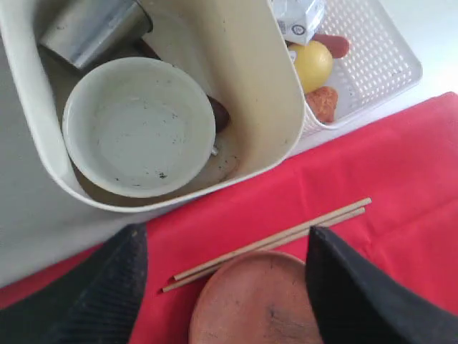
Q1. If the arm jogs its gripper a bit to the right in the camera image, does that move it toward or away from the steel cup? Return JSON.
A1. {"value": "away from"}

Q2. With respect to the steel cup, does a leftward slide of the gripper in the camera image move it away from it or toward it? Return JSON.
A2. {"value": "toward it"}

